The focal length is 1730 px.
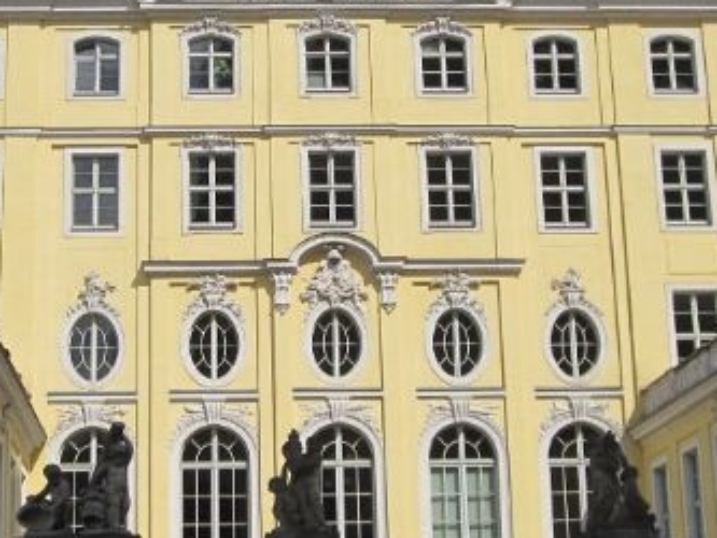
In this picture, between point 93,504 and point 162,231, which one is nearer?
point 93,504

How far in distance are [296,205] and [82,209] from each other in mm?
5171

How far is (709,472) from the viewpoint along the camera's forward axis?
36.3 m

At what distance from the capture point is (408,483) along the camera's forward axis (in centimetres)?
3955

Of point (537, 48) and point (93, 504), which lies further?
point (537, 48)

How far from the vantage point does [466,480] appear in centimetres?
4008

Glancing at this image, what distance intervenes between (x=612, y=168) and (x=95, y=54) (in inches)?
513

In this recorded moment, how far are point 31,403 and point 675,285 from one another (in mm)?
15466

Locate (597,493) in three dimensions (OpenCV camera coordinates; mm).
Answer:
(2846, 2687, 20995)

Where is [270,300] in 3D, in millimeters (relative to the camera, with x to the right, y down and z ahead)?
(-2077, 732, 40687)

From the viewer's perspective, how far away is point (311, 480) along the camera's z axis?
20.5 m

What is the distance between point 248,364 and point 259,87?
7022 millimetres

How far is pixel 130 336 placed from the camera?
40549 millimetres

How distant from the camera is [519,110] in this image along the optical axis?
4295cm

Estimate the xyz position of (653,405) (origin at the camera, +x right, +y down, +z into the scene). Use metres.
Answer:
(6.69, 3.11, 40.05)

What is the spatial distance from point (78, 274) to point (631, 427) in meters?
13.4

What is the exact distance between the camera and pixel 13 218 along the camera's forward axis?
41.1 metres

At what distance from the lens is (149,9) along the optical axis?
42655mm

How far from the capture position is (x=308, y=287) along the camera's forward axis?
40929 mm

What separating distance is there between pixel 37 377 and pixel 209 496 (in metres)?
4.90

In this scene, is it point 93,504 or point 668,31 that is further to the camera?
point 668,31
